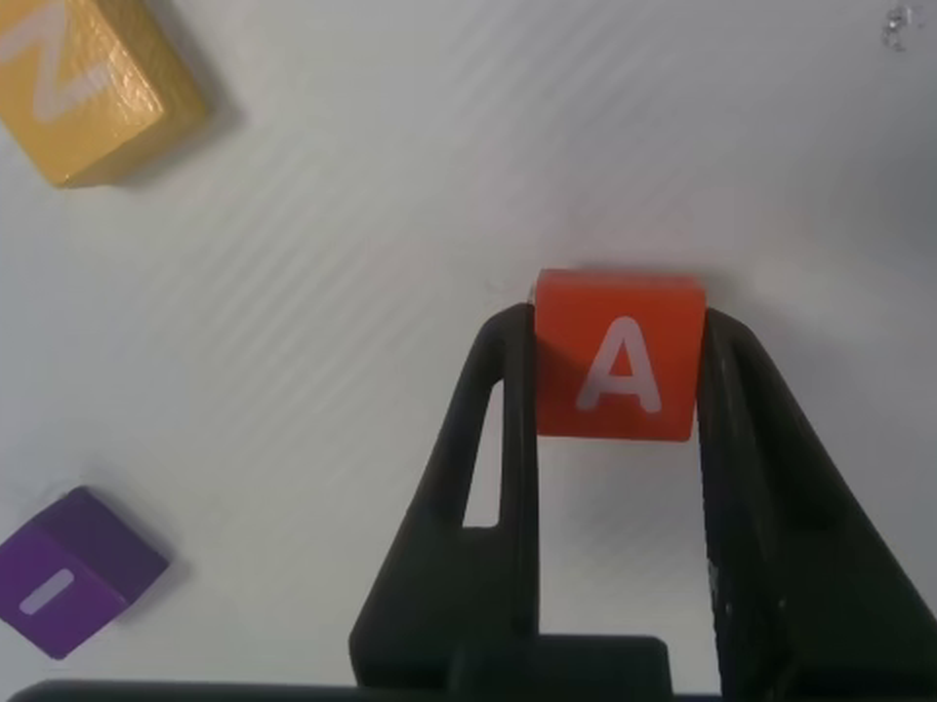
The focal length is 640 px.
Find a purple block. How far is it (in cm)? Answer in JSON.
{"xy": [75, 566], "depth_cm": 14.5}
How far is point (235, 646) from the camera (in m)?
0.171
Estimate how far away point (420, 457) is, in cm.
15.3
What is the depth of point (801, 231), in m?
0.135
